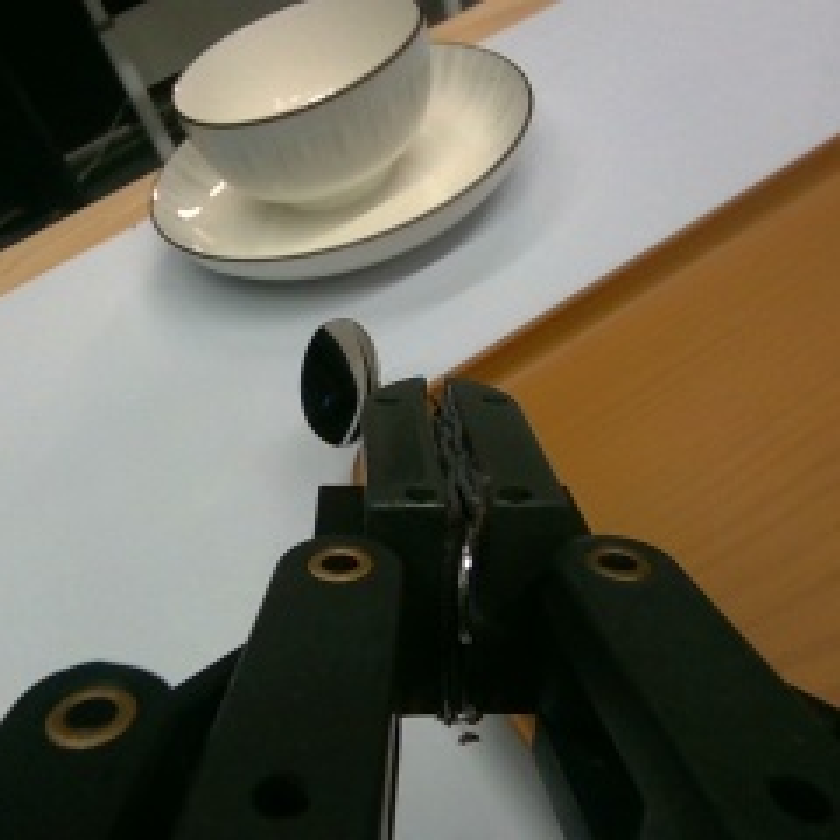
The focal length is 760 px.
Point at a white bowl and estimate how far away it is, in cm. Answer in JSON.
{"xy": [299, 141], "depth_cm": 29.9}
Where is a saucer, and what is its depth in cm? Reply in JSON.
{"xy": [246, 232], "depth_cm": 35.8}
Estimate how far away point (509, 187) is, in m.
0.345
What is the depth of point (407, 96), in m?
0.310
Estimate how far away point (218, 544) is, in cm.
25.3
